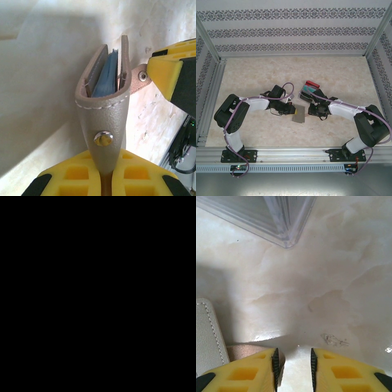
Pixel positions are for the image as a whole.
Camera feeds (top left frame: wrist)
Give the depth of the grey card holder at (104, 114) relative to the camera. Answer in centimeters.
5.2 cm.

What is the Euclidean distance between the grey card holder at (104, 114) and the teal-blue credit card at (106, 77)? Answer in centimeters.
3.0 cm.

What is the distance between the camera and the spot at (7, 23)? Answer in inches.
3.0 in.

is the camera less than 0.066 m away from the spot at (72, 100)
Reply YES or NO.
NO.

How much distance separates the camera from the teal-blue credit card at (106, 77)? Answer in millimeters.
78 mm.

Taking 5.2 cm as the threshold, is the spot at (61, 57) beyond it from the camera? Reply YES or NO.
YES.

